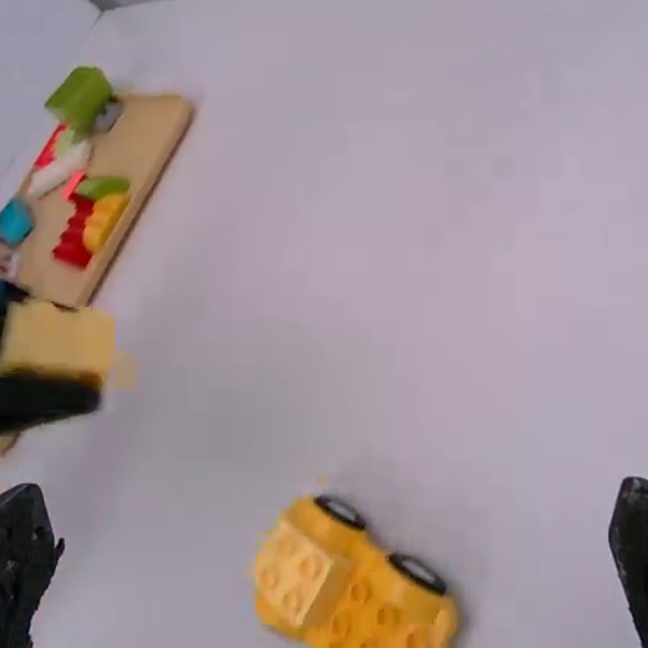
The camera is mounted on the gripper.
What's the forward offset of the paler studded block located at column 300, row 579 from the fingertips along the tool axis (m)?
About 0.098 metres

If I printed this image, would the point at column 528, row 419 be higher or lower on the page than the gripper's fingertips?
Higher

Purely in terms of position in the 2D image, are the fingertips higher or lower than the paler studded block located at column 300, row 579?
Higher

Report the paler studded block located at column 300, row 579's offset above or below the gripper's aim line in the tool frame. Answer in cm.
Down by 14.0 centimetres

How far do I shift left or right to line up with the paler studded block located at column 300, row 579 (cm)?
Left by 1.3 centimetres

